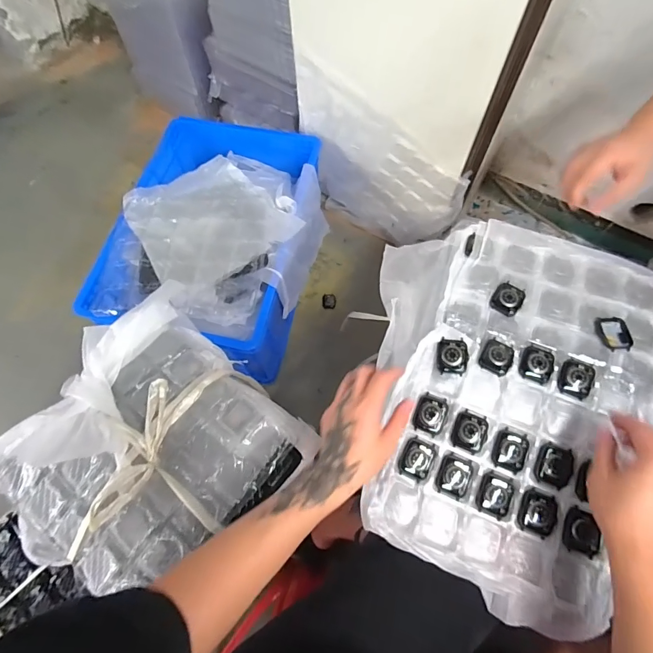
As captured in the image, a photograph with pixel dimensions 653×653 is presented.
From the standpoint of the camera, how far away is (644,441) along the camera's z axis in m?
0.383

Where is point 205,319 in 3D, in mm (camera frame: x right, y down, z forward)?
(-251, -14, 831)

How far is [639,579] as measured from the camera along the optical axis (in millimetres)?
336

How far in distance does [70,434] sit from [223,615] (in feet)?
1.143

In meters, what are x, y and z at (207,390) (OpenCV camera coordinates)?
(-0.184, 0.099, 0.617)

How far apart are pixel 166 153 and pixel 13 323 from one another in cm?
68.7

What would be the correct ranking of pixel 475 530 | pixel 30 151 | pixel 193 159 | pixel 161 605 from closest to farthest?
pixel 161 605 → pixel 475 530 → pixel 193 159 → pixel 30 151

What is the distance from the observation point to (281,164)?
1.080 m

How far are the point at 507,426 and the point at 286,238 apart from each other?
1.934ft

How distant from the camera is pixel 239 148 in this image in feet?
3.465

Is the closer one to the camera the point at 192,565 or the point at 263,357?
the point at 192,565

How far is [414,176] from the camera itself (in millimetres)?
935

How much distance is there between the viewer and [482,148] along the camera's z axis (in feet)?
2.854

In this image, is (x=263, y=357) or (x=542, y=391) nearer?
(x=542, y=391)

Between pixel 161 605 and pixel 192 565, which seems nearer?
pixel 161 605

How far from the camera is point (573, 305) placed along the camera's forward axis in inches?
21.35

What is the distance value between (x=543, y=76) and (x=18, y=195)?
5.074ft

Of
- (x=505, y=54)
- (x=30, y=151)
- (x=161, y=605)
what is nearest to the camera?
(x=161, y=605)

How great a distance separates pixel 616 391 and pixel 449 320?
214mm

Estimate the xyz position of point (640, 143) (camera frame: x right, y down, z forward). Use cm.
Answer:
(38.5, -22.5, 49.0)

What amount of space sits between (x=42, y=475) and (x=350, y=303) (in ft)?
2.585

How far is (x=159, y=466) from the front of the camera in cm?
55.2

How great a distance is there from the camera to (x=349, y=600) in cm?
43.7
